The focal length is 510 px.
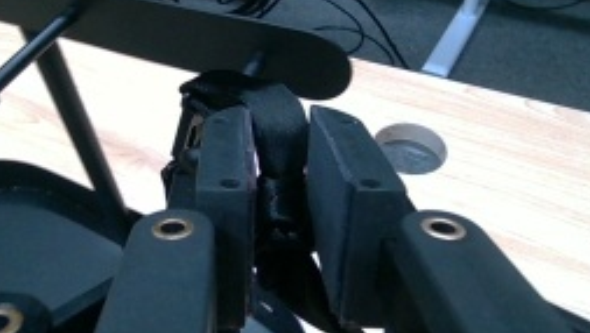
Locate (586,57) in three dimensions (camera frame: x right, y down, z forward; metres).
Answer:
(0.775, -0.298, 1.433)

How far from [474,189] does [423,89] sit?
0.101 metres

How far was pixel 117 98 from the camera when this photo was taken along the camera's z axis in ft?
1.320

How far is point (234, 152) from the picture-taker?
8.7cm

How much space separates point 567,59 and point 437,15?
14.80 inches

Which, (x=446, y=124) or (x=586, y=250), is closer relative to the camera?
(x=586, y=250)

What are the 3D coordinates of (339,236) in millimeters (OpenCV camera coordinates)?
(6, 11, 80)

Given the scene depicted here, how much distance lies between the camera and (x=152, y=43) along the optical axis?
0.498 ft

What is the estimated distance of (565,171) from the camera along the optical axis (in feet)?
1.141

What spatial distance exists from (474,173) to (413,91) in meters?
0.087

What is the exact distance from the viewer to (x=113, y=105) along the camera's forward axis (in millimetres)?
397

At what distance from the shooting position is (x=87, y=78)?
422mm

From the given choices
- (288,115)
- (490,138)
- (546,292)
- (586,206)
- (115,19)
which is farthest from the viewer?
(490,138)

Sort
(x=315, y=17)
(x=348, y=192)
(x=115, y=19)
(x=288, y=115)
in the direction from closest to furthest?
1. (x=348, y=192)
2. (x=288, y=115)
3. (x=115, y=19)
4. (x=315, y=17)

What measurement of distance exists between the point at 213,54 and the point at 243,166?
0.072 meters

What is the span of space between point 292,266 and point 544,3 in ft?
5.833

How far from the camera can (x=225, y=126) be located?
0.320 ft

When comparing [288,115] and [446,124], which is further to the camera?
[446,124]

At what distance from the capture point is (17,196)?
33.0cm

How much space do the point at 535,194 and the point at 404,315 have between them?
294 mm

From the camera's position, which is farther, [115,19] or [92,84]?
[92,84]

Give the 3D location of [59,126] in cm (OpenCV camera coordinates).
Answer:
(-18.8, -3.1, 38.4)

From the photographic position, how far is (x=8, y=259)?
0.981 ft
